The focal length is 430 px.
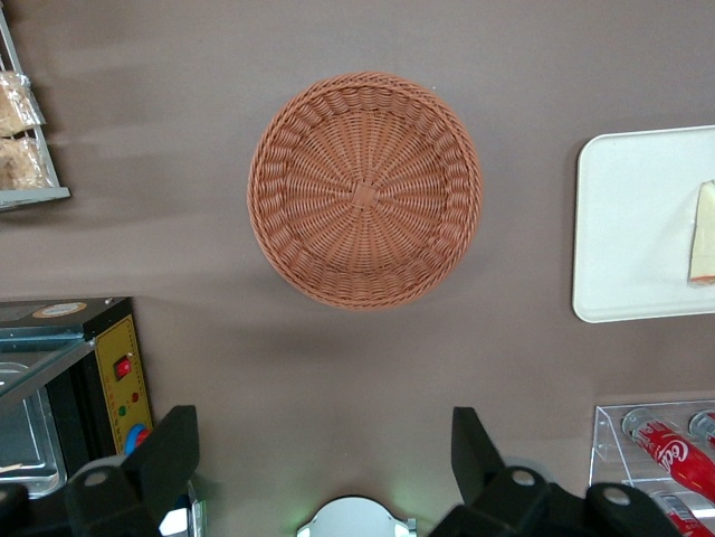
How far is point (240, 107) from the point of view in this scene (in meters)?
0.56

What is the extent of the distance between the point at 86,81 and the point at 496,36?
1.737 feet

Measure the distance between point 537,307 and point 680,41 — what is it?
0.38m

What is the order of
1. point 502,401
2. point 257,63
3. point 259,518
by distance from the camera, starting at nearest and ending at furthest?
1. point 257,63
2. point 502,401
3. point 259,518

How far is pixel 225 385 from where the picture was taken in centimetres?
66.4

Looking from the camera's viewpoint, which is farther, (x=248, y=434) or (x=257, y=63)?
(x=248, y=434)

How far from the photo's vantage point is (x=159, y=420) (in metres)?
0.68

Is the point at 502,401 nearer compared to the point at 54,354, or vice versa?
the point at 54,354

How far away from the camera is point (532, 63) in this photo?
55.5cm

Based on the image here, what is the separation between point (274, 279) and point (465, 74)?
14.82 inches

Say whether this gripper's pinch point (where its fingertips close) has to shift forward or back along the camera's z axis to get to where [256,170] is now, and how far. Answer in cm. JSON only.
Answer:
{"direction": "forward", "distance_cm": 36.7}

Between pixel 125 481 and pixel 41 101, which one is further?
pixel 41 101

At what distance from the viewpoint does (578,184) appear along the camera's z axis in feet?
1.94

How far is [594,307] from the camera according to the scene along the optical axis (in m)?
0.64

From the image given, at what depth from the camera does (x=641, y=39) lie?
549 mm

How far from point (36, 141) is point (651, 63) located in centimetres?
79.6

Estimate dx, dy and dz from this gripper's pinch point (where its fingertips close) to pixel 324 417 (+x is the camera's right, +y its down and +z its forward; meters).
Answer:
(-0.044, 0.172, 0.515)

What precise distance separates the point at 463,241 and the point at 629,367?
35.6 cm

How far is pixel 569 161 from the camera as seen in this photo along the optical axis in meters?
0.59

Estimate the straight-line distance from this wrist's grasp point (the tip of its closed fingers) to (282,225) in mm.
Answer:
445

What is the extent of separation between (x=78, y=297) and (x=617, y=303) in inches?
31.05

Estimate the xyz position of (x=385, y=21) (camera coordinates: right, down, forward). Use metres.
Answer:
(0.032, -0.317, 0.542)

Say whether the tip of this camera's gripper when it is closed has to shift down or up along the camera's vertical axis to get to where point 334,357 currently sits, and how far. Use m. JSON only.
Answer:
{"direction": "down", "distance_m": 0.073}

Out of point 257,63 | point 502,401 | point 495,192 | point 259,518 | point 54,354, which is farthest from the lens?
point 259,518

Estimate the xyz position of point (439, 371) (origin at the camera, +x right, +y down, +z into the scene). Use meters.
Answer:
(0.121, 0.149, 0.661)

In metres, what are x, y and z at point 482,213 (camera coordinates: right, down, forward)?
(0.169, -0.085, 0.602)

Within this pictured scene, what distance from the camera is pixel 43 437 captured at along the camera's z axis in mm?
565
